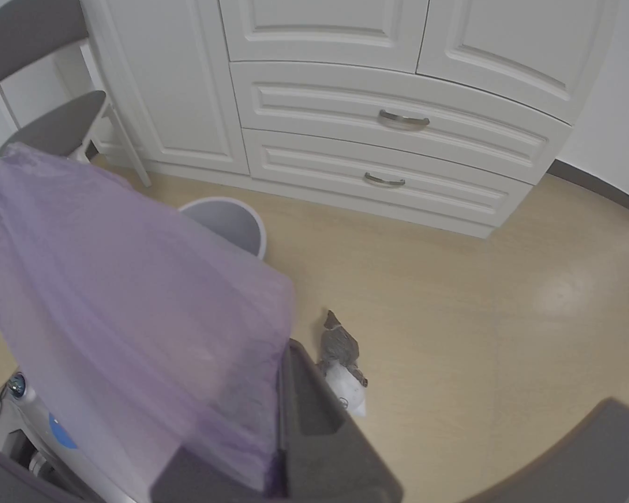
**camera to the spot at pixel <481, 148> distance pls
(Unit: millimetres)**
about 485 mm

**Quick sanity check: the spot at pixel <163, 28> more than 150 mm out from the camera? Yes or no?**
yes

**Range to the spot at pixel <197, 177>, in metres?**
about 0.804 m

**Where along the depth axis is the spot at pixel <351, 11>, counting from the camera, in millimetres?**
about 308 mm

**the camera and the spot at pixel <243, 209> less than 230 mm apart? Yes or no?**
no

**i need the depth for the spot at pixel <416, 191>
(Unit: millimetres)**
about 645 mm

